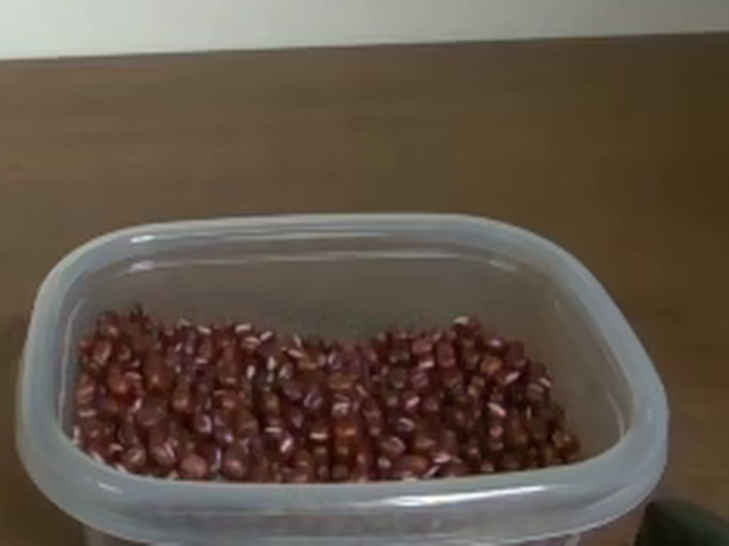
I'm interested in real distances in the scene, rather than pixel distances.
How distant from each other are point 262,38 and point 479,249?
1.118ft

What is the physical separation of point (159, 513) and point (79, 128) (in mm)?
341

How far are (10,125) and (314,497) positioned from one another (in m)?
0.36

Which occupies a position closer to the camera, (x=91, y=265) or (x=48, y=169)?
(x=91, y=265)

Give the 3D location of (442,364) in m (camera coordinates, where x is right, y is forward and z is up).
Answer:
(0.021, 0.314, -0.026)

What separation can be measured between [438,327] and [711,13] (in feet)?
1.41

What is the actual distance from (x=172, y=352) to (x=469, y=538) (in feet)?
0.34

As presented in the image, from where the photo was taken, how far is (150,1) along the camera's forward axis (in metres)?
0.59

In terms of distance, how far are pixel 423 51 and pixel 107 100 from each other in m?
0.20

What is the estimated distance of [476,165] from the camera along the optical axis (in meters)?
0.52

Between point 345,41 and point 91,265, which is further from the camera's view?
point 345,41

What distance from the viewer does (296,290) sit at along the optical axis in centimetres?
32.6

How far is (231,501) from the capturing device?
23.0 cm

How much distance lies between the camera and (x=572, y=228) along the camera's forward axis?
47.7 cm

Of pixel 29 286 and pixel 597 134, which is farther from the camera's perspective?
pixel 597 134

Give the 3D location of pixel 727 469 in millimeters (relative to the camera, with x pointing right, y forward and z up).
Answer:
(112, 360, -61)

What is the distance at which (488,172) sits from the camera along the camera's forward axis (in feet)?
1.68

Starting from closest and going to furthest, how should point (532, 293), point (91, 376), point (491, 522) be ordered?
point (491, 522) → point (91, 376) → point (532, 293)

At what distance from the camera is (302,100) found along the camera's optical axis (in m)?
0.57

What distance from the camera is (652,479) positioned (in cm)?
25.4

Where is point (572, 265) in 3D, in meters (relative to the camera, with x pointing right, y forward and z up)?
(0.058, 0.311, 0.003)

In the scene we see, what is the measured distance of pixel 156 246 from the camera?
309 mm

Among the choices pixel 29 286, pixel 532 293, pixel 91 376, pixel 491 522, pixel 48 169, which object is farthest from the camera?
pixel 48 169
